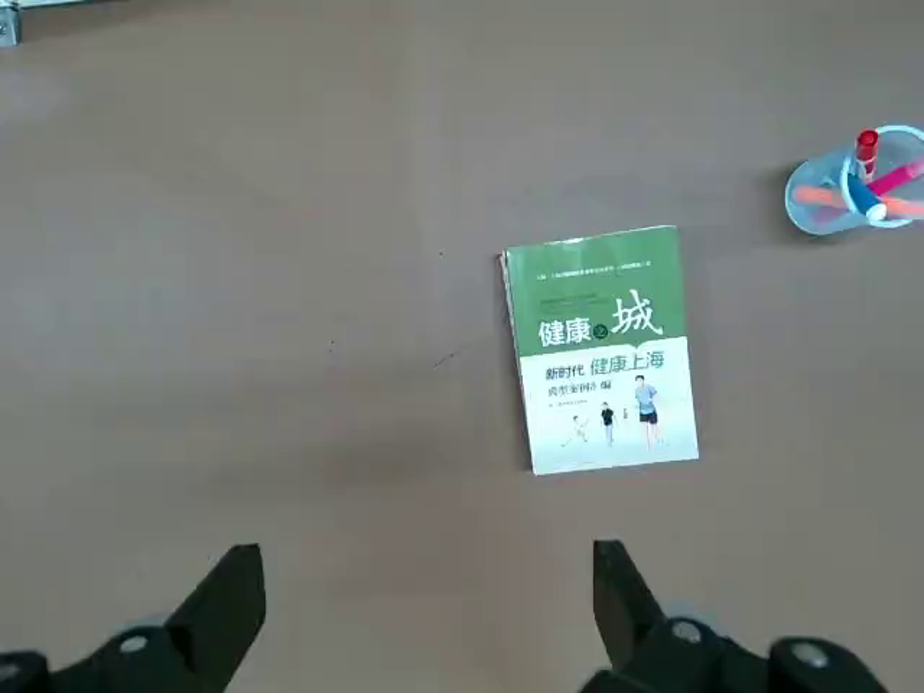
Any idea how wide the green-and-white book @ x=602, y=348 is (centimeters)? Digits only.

17.6

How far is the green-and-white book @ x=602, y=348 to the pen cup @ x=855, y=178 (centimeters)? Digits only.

28.4

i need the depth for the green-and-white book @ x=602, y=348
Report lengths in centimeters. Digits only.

57.5

